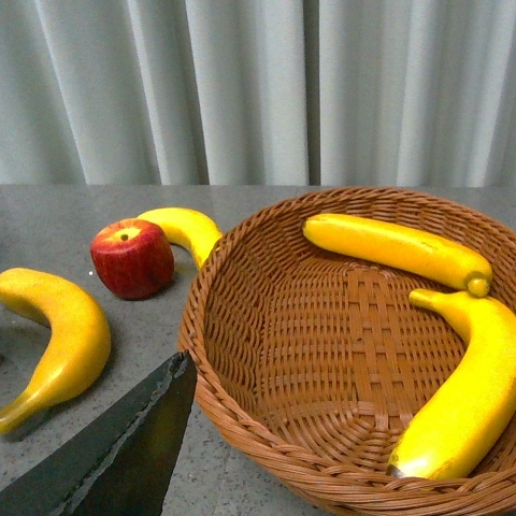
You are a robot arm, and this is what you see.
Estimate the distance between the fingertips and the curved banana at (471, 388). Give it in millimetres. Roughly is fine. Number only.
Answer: 161
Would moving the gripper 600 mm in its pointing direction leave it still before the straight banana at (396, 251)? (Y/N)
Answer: N.
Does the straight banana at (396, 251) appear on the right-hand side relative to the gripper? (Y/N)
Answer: Y.
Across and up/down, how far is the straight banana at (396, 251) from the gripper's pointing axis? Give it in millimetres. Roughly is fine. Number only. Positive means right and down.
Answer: (59, 114)
